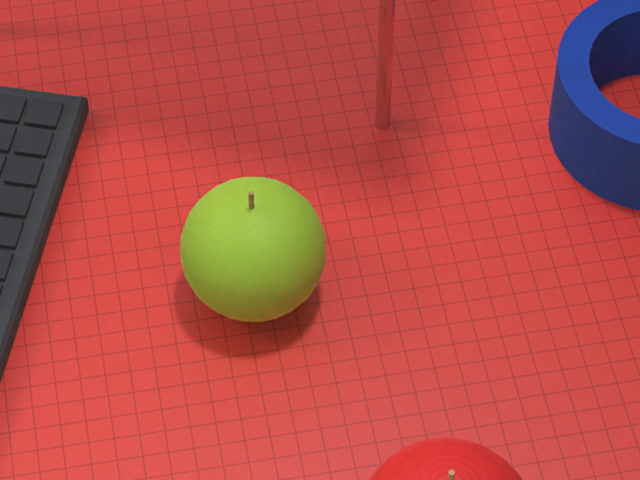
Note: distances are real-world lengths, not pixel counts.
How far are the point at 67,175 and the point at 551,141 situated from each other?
0.242 meters

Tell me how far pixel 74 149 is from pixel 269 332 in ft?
0.478

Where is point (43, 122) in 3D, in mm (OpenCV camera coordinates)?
(-137, -58, 978)

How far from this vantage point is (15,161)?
3.157ft

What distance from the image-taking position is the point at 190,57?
102.8 cm

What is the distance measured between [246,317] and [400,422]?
85 mm

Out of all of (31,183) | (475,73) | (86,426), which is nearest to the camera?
(86,426)

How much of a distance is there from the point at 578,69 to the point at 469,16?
10.5 cm

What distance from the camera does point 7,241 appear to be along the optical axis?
3.059ft

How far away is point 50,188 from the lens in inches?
37.63

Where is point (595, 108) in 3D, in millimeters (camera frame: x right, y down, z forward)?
(132, -63, 943)

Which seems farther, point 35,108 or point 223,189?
point 35,108

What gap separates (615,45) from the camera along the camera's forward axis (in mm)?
995

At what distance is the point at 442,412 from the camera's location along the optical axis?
89.5 centimetres

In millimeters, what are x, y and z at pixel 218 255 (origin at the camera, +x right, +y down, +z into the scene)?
(-45, 7, 882)

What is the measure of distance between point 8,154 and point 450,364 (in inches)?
9.54

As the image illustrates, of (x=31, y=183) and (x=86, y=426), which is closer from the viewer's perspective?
(x=86, y=426)

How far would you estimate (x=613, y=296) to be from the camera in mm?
935

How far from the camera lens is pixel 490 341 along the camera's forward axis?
919 millimetres

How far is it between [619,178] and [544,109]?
71 millimetres

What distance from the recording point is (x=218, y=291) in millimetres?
889

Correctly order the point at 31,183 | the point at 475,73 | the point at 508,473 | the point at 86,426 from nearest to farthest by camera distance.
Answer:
1. the point at 508,473
2. the point at 86,426
3. the point at 31,183
4. the point at 475,73

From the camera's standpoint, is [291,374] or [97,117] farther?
[97,117]
